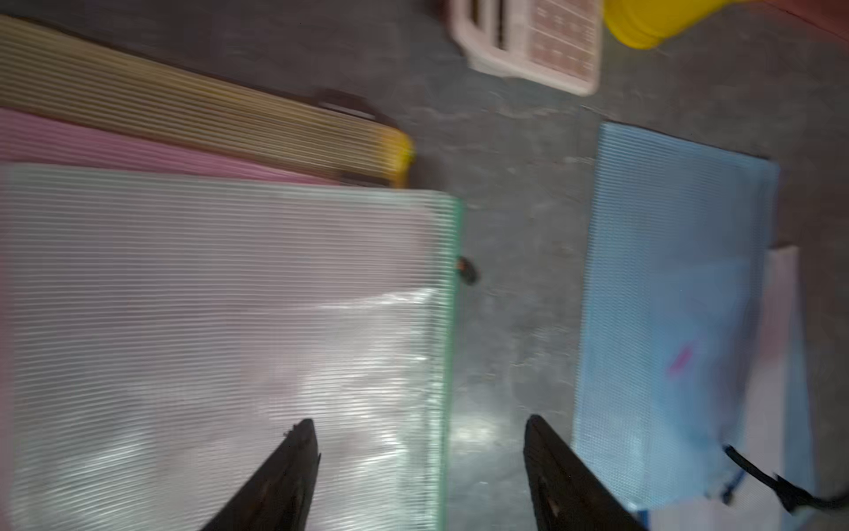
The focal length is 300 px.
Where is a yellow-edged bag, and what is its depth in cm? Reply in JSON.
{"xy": [184, 101], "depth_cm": 16.8}
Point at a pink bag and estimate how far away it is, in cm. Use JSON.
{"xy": [115, 147], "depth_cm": 16.0}
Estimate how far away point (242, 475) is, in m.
0.187
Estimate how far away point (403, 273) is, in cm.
21.3
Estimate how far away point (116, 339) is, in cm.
16.5
